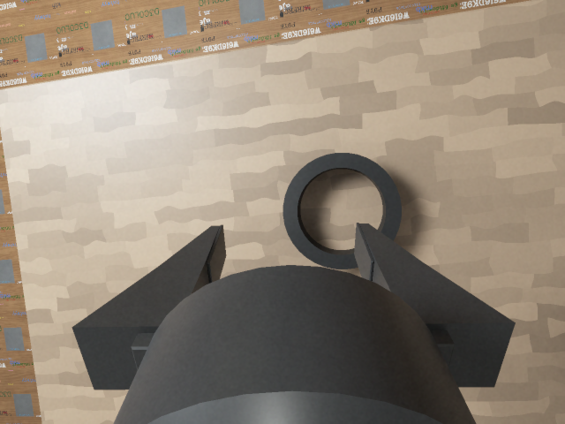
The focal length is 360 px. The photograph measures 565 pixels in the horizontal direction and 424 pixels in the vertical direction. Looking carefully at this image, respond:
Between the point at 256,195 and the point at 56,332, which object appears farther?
the point at 56,332

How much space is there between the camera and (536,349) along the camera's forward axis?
31.6cm

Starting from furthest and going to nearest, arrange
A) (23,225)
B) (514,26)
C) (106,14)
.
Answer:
(106,14) → (23,225) → (514,26)

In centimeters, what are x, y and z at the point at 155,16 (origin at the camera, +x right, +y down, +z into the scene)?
(-38.8, -59.9, 110.0)

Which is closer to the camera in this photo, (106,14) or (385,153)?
(385,153)

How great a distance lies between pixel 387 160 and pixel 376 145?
0.02m

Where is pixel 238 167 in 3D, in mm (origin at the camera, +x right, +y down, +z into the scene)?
(-42, -43, 348)

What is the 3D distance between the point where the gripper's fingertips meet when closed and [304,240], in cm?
15.1

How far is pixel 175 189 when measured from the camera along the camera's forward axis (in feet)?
1.18

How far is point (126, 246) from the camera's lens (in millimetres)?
374

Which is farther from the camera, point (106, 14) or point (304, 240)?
point (106, 14)

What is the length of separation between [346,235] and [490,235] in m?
0.12

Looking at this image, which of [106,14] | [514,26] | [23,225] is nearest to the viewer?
[514,26]

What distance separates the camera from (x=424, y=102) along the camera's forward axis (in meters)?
0.32

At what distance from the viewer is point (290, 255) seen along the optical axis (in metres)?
0.35

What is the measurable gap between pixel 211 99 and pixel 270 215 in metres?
0.13

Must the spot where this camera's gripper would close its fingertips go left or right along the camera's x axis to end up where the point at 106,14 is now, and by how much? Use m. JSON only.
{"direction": "left", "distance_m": 0.555}

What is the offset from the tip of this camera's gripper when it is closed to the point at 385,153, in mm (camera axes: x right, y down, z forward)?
(90, -66, 156)

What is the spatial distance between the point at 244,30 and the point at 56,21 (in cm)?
63.0

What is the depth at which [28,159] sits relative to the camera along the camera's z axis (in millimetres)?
385

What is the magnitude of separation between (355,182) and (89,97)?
0.925 feet

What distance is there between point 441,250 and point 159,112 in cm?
29.9

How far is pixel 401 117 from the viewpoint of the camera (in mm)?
320

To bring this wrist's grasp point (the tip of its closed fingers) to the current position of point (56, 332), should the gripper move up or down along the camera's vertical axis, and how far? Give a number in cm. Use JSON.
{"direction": "down", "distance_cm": 12.0}

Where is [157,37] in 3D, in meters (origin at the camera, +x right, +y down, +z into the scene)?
(-0.384, -0.536, 1.104)

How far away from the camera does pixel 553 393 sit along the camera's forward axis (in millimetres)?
317

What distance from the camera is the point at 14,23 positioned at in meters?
1.18
